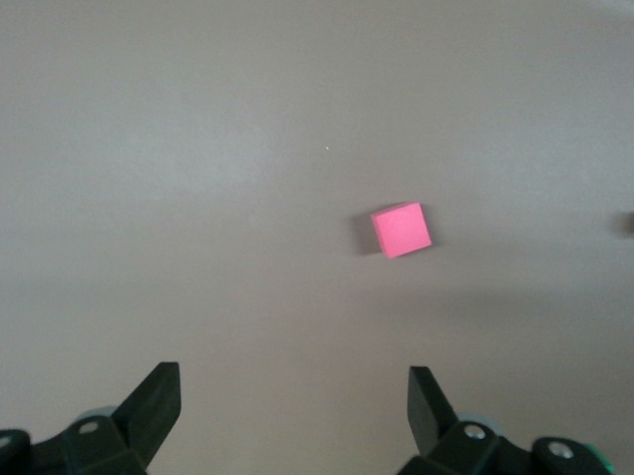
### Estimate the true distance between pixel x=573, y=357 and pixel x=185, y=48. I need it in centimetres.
73.0 centimeters

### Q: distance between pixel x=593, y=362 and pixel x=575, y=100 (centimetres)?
38.6 centimeters

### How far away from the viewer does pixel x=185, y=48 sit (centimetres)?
55.2 centimeters

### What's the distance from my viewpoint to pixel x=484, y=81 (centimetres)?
54.0 centimeters

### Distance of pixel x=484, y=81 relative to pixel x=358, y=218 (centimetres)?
25.9 centimeters

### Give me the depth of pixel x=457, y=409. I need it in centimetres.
59.3 centimeters

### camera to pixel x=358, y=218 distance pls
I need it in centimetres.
56.9 centimeters

